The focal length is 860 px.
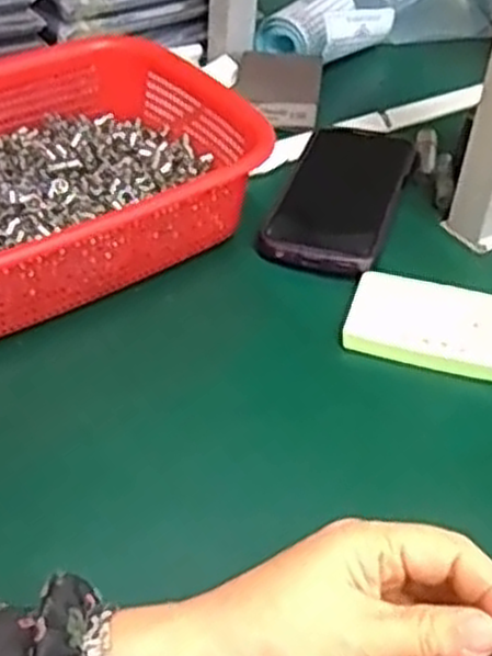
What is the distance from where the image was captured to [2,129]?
625 mm

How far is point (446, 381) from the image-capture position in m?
0.495

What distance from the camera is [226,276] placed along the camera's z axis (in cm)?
55.4

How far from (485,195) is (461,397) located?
15.2 centimetres

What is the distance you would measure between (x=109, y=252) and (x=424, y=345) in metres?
0.190

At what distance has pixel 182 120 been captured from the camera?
0.663m

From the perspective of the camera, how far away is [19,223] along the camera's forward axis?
1.717 ft

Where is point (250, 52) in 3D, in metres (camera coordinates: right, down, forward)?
(0.002, -0.243, 0.770)

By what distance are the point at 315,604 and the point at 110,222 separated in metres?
0.257

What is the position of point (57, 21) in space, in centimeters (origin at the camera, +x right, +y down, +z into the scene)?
(-15.2, -24.5, 68.9)

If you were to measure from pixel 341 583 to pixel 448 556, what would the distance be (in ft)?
0.130

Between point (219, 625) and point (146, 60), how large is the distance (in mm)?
448

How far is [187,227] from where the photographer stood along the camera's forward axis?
1.725 ft

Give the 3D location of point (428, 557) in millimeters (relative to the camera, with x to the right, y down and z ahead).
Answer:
(64, 82, 308)

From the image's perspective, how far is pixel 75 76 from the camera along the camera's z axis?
2.088 ft

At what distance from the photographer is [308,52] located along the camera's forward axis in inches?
30.07

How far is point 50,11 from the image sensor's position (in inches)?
27.19
